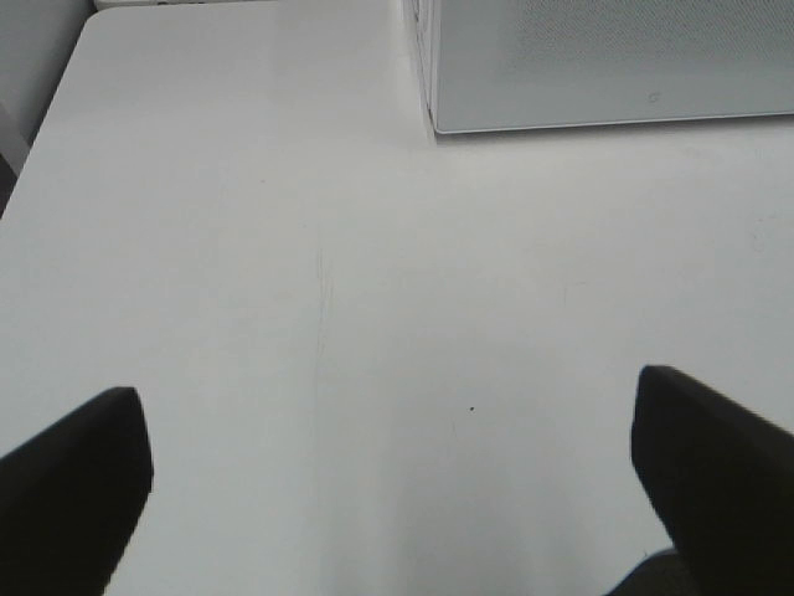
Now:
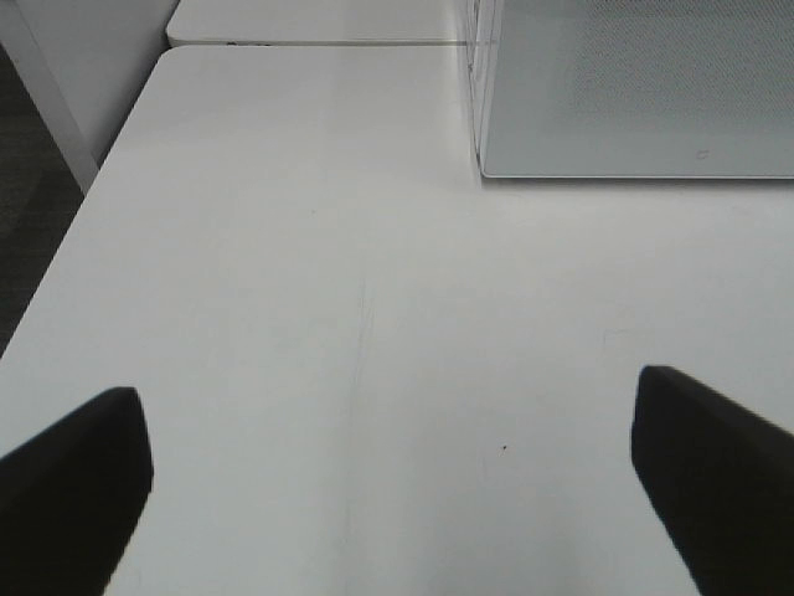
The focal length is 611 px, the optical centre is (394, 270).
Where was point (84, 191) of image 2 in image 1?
[17, 172]
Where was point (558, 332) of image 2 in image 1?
[519, 286]
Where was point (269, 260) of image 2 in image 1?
[220, 233]
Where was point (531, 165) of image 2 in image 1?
[484, 117]
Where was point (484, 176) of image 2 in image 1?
[437, 133]
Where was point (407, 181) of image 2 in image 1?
[358, 142]
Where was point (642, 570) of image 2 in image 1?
[610, 514]
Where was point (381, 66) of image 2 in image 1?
[323, 20]
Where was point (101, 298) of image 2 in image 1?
[44, 285]
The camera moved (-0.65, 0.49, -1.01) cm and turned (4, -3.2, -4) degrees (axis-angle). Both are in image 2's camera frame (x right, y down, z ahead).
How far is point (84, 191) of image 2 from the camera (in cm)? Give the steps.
In image 1: (17, 172)
Lens distortion: small
With the camera's turn undone = (17, 172) rotated by (-4, 3.2, 4) degrees = (72, 194)
Shift in x = 72 - 84 = -12 px
Pixels from centre = 72 - 394 = -322 px
Depth = (focal length * move right - pixels from centre * move ahead) / shift = (611 * (-0.65) - (-322) * (-1.01)) / (-12) = (-397.15 - 325.22) / (-12) = -722.37 / (-12) = 60.2 cm
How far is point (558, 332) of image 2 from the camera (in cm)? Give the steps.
In image 1: (519, 286)
Lens distortion: small
With the camera's turn undone = (519, 286) rotated by (-4, 3.2, 4) degrees = (553, 339)
Shift in y = 339 - 332 = 7 px, too small to triangulate
Depth by eye: about 44.5 cm
